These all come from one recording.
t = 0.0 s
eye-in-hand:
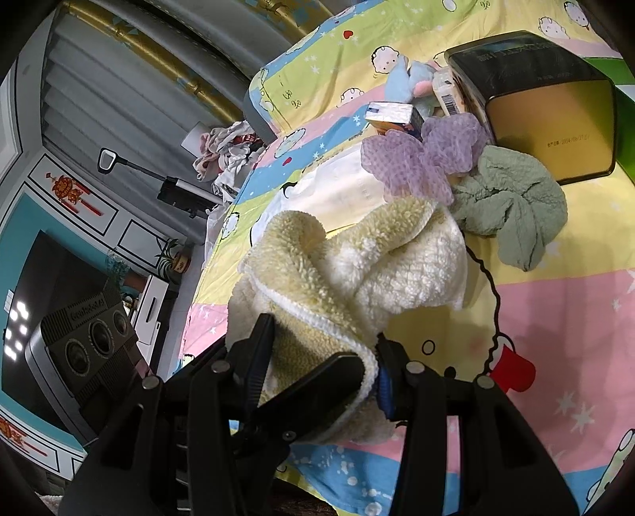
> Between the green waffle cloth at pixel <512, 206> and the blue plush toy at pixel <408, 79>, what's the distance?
18.7 cm
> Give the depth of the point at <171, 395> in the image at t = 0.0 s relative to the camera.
6.3 cm
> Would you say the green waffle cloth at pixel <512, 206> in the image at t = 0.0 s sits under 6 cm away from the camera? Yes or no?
no
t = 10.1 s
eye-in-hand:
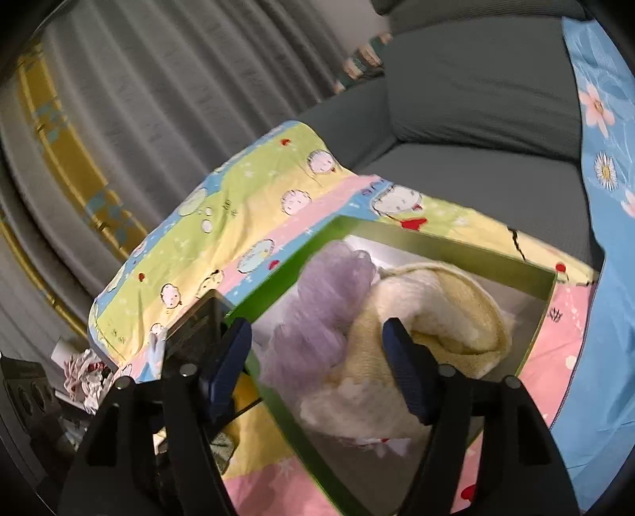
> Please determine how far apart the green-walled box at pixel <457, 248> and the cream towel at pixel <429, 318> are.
7.9 cm
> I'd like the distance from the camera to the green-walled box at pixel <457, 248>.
18.5 cm
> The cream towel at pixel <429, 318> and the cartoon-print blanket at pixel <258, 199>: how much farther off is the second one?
45.1 cm
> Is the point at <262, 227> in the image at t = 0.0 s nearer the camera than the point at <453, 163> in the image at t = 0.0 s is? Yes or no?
no
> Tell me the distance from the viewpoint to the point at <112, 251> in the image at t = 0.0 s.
164.8 cm
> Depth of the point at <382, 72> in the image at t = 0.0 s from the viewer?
41.6 cm
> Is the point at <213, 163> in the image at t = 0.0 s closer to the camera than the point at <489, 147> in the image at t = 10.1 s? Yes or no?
no
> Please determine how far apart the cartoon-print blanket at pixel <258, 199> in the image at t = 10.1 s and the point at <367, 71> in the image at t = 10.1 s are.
65.0 cm
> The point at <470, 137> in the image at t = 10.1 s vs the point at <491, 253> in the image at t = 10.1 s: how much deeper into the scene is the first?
26.4 cm
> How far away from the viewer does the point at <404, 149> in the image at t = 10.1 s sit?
61.7 cm
